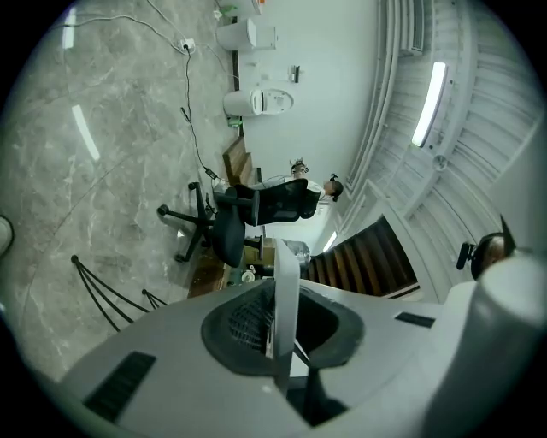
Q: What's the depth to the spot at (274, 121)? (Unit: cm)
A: Close to 218.5 centimeters.
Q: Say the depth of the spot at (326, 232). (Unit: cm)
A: It's 485.4 centimeters away.
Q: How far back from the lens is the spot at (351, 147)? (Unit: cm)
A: 250.5 centimeters from the camera.
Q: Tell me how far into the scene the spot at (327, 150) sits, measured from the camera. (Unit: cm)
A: 259.4 centimeters or so.
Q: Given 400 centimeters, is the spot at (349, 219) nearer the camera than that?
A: Yes
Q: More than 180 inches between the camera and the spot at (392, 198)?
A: No
